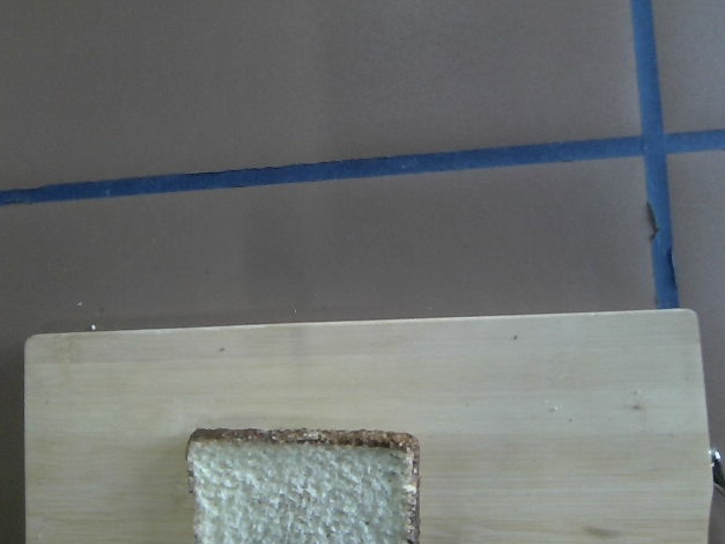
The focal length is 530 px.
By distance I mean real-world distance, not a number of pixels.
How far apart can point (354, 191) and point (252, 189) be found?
5.5 centimetres

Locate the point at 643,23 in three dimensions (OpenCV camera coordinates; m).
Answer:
(0.140, -0.124, 0.266)

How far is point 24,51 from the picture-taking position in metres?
0.311

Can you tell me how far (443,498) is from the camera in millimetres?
248

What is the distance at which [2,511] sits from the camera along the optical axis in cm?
29.2

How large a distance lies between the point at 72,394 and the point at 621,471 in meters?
0.271

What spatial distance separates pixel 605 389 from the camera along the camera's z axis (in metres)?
0.243

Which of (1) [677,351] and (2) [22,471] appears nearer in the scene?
(1) [677,351]

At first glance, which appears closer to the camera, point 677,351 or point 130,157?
point 677,351

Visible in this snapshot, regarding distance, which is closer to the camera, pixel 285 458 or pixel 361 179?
pixel 285 458

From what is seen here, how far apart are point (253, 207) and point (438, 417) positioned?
0.470 ft

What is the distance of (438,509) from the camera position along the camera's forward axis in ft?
0.814

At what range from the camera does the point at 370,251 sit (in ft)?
0.905

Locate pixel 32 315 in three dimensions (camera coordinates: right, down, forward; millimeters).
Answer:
(-184, 24, 298)

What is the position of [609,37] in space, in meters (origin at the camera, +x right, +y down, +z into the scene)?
(0.124, -0.118, 0.268)

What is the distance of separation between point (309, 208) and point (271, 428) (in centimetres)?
11.3

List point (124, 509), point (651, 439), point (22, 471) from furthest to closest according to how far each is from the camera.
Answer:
point (22, 471), point (124, 509), point (651, 439)

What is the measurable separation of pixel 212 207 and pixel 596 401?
21.4 centimetres

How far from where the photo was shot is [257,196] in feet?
0.939

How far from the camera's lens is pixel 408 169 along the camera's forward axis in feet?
0.907

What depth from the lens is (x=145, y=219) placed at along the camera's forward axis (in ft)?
0.964

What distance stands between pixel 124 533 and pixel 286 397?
0.353 ft

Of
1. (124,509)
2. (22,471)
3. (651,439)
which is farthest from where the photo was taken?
(22,471)
